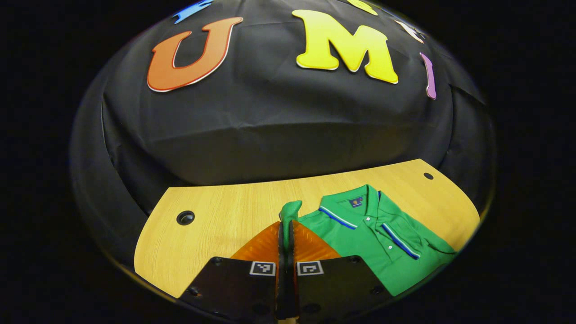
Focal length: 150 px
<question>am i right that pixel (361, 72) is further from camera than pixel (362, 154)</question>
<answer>no</answer>
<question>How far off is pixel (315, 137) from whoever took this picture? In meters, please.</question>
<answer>0.351 metres</answer>
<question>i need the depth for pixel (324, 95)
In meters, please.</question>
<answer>0.299 metres</answer>
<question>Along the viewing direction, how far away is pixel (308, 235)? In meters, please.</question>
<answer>0.109 metres</answer>
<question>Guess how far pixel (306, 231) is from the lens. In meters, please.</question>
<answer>0.116 metres</answer>
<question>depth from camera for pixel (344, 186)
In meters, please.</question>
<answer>0.359 metres</answer>
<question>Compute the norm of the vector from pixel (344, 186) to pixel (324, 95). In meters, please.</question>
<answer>0.270 metres</answer>
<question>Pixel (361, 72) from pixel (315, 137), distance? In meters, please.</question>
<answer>0.252 metres</answer>
